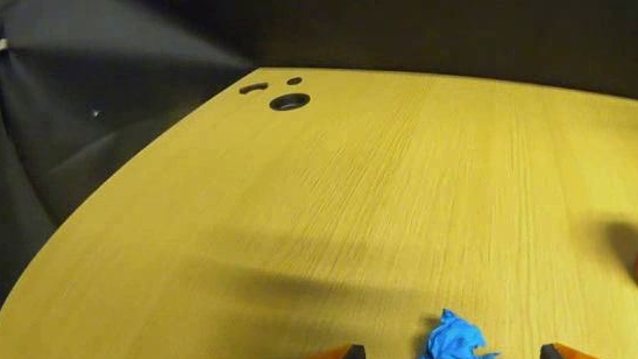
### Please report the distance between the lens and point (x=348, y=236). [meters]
That's 0.276 metres.

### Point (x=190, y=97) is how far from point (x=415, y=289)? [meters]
It's about 0.552 metres.

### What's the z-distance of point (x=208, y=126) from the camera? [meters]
It's roughly 0.479 metres from the lens.

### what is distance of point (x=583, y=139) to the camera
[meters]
0.335 metres from the camera.

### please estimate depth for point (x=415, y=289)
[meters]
Depth: 0.224 metres.

